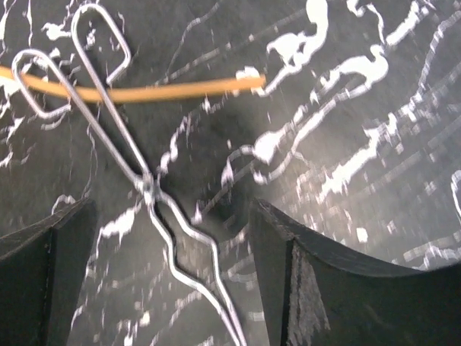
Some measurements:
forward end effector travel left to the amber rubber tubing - 0.089 metres
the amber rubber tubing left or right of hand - left
